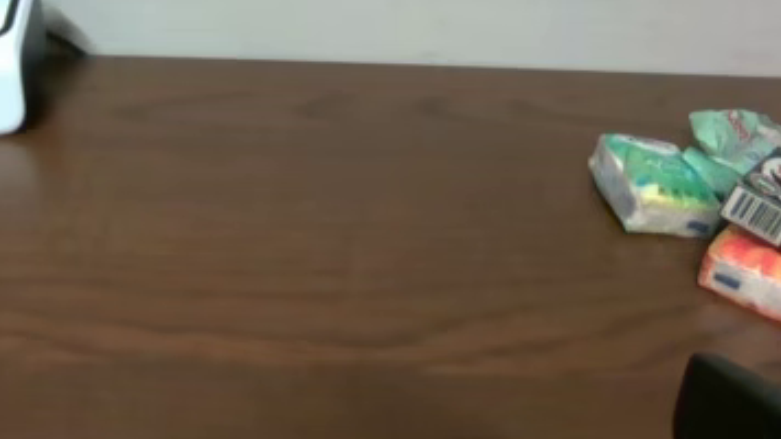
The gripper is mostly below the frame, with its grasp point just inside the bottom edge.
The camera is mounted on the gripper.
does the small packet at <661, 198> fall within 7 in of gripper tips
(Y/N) N
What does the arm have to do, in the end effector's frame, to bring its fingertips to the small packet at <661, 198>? 8.0 in right, then 4.4 in down, then 11.5 in forward
